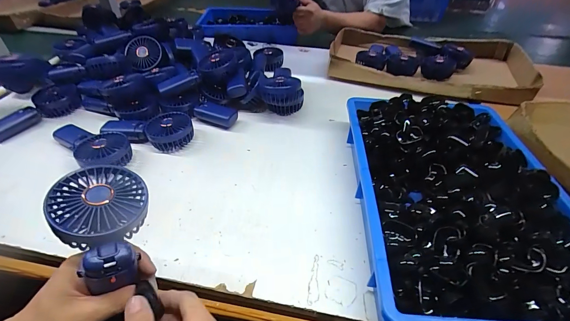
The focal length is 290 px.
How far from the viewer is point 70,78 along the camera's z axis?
679 millimetres

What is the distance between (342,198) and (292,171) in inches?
4.19

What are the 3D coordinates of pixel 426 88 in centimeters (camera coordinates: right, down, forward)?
(37.0, -18.9, 76.8)

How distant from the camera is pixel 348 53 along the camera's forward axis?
1.078m

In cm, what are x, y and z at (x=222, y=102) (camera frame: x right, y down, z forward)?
(-14.3, -13.3, 67.0)

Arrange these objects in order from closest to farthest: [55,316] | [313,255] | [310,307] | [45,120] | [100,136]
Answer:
[55,316] < [310,307] < [313,255] < [100,136] < [45,120]

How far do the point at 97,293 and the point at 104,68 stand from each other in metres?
0.537

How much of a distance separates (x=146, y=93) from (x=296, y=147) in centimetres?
35.2

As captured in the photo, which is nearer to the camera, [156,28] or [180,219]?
[180,219]

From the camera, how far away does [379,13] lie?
113.7cm

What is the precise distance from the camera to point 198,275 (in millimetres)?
387

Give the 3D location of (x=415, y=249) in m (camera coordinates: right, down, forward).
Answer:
(0.154, 0.105, 0.346)

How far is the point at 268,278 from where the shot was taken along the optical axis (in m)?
0.388

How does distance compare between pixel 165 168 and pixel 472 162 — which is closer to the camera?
pixel 472 162

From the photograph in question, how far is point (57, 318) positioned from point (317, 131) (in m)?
0.518

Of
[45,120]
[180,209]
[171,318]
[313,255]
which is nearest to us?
[171,318]

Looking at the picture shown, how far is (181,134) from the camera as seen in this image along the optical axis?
560 mm

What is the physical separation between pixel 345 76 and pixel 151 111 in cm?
51.5

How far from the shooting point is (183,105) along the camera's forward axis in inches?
25.39

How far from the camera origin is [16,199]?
0.483 metres

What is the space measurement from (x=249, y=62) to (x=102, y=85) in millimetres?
342

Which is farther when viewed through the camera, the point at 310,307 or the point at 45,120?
the point at 45,120

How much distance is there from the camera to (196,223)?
0.451m
